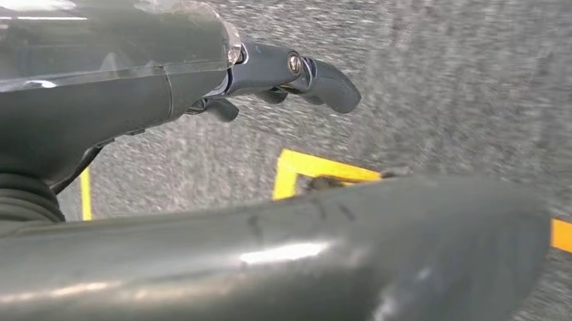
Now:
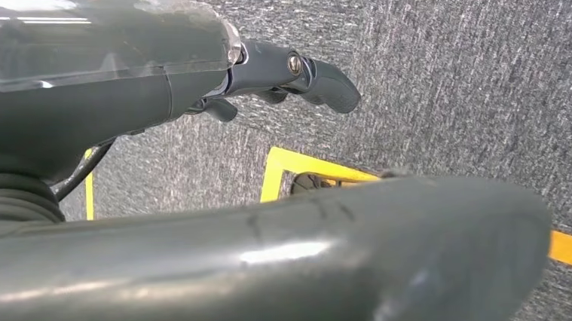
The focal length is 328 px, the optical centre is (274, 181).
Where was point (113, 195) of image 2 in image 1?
[112, 204]
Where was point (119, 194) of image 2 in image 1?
[118, 203]
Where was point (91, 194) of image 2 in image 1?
[88, 204]
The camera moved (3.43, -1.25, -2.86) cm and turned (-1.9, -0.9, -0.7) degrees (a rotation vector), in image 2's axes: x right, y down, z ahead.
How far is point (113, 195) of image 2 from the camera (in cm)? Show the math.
Same point in image 1: (112, 204)
Lens distortion: small
With the camera's turn undone = (112, 204) rotated by (1.9, 0.9, 0.7) degrees = (118, 191)
Disparity in x = 118 - 113 = 5 px, too small to triangulate
Depth: about 104.3 cm
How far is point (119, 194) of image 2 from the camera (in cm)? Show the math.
Same point in image 1: (118, 203)
Lens distortion: small
With the camera's turn undone = (118, 203) rotated by (1.9, 0.9, 0.7) degrees = (124, 190)
Disparity in x = 124 - 119 = 5 px, too small to triangulate
Depth: about 102.2 cm
